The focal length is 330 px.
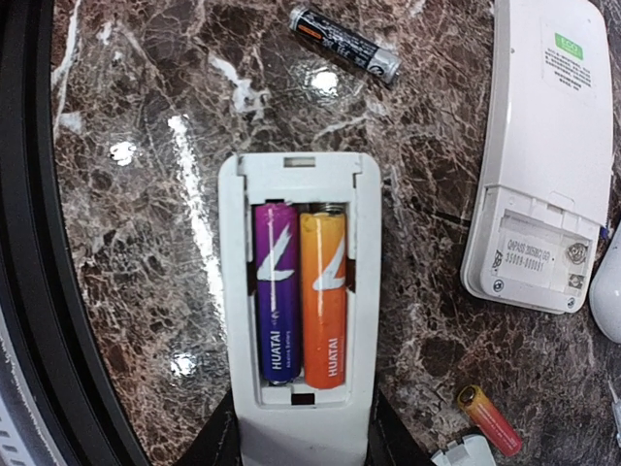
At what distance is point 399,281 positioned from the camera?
0.107 metres

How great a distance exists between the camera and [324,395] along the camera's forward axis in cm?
7.6

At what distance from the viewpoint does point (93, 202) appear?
0.110m

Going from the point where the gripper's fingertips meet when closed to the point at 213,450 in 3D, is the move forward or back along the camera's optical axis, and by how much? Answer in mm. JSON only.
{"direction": "back", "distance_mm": 28}

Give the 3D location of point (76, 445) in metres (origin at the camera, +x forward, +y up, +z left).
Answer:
(0.114, -0.103, 0.110)

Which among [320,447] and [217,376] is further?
[217,376]

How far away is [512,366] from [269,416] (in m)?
0.097

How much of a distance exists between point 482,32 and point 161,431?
0.208 metres

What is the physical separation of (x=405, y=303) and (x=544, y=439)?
0.357 feet

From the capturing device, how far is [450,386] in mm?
107

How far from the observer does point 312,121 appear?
0.106 metres

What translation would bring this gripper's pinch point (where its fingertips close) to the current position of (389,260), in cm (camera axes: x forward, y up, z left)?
(1.3, 4.3, -2.9)

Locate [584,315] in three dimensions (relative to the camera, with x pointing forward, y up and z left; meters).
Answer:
(0.104, -0.035, -0.122)

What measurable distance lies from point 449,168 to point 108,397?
0.528 ft

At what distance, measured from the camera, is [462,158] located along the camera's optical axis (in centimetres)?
10.5

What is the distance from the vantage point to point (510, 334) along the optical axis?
0.347 feet

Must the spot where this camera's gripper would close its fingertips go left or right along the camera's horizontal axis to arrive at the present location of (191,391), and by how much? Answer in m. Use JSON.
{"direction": "left", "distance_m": 0.042}

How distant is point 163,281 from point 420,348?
94 millimetres

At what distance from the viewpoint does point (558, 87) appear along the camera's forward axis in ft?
0.279

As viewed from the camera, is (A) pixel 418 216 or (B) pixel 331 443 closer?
(B) pixel 331 443

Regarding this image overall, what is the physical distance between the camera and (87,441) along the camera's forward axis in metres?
0.113

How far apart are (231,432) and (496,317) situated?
0.098m

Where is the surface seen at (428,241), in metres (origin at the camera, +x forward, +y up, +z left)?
(0.106, -0.003, -0.043)

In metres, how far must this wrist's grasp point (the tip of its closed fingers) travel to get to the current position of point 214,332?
0.039

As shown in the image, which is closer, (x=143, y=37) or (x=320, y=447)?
(x=320, y=447)
